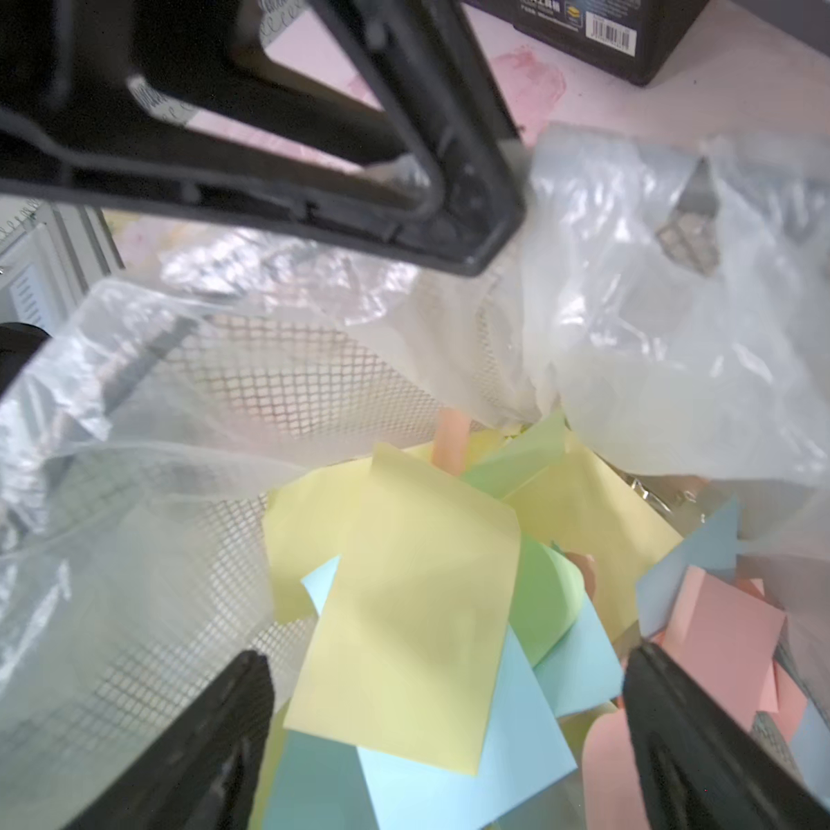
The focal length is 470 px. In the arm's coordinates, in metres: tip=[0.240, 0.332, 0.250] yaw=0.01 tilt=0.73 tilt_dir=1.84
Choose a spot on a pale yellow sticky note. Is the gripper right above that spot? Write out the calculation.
Pale yellow sticky note: pixel (395, 684)
Where the gripper would land: (475, 633)
Error right in the picture ≈ -0.020 m
Error up in the picture ≈ -0.012 m
Picture right, in the arm's axes = (cos(yaw), sin(yaw)) = (cos(0.01), sin(0.01)) = (1.000, 0.010)
Picture up, in the arm's axes = (-sin(yaw), cos(yaw)) = (-0.010, 1.000)
Move = error right × picture right + error up × picture up = -0.020 × (1.000, 0.010) + (-0.012) × (-0.010, 1.000) = (-0.020, -0.012) m
Goal = tip + move = (0.240, 0.332) + (-0.020, -0.012) = (0.220, 0.320) m
Distance to move = √((-0.020)² + (-0.012)²) = 0.023 m
Lined up (within 0.02 m)? 0.023 ≥ 0.02, so no
